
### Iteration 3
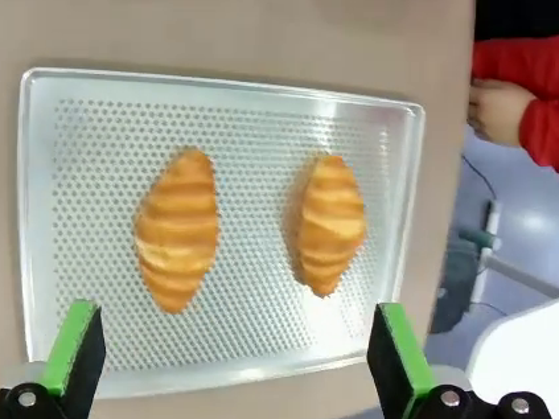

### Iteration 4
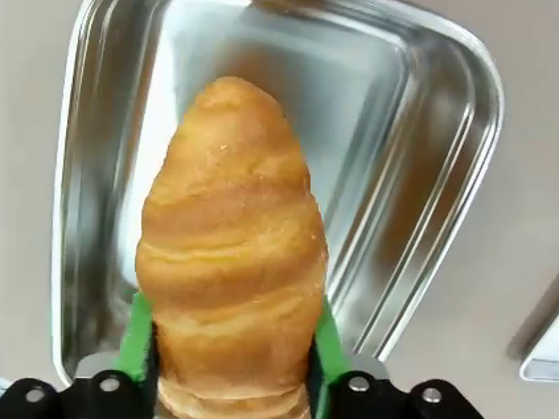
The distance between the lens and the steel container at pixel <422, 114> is 7.0 inches.
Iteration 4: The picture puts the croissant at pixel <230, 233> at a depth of 4.5 inches.
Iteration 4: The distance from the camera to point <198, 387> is 4.9 inches.
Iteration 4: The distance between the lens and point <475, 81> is 5.3 inches.
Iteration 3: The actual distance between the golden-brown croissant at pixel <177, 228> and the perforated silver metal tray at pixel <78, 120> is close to 4.8 inches.
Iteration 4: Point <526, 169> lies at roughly 8.0 inches from the camera.
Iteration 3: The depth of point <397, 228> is 21.5 inches.
